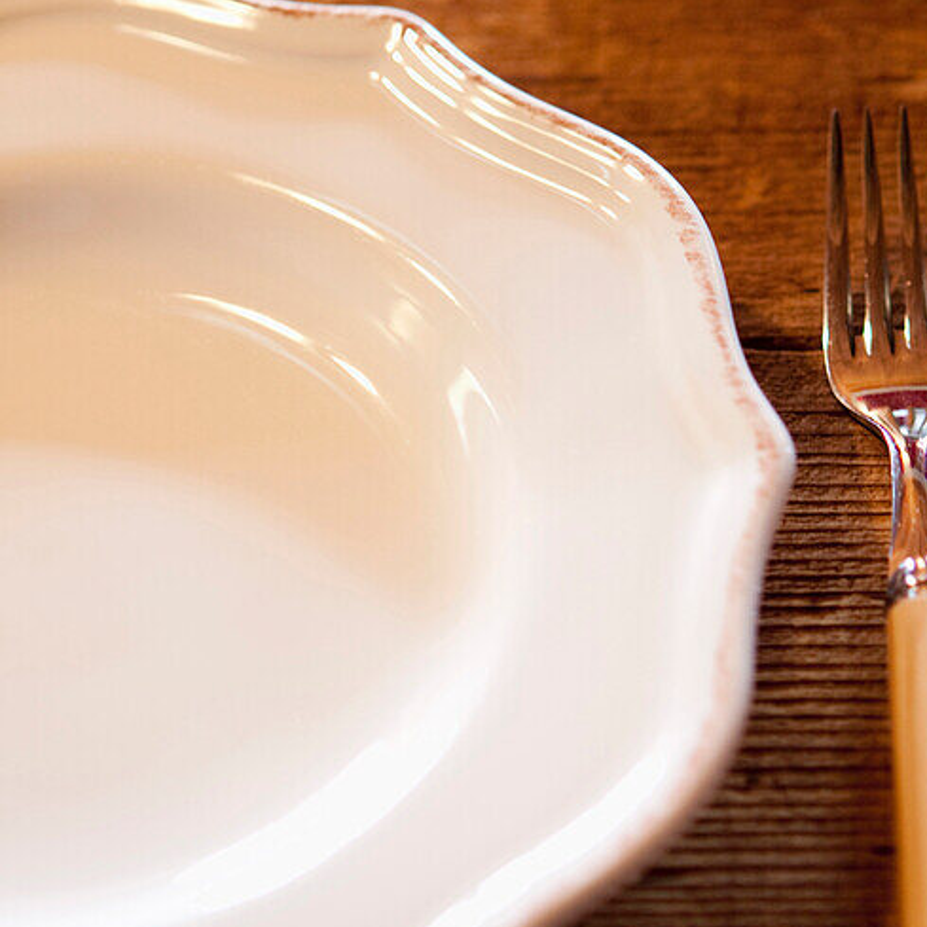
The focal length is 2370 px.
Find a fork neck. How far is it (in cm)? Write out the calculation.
Position in the image: (916, 520)
Edge pixels: (905, 423), (926, 594)
Size in the image = sqrt((926 - 905)^2 + (594 - 423)^2) = 172 px
Real size: about 3.0 cm
Depth = focal length * real size / size in the image = 2370 * 3.0 / 172 = 41.3 cm
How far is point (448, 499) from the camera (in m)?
0.412
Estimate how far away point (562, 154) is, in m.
0.422
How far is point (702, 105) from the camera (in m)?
0.494
